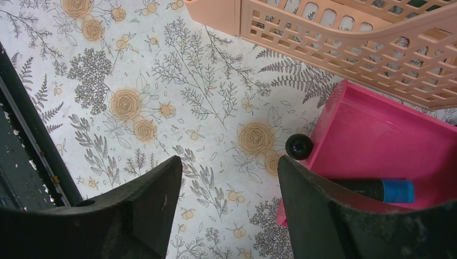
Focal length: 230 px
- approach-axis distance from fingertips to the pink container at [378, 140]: 0.089 m
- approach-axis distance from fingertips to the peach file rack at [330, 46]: 0.132 m
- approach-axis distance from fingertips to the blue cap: 0.035 m
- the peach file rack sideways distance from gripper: right by 0.100 m
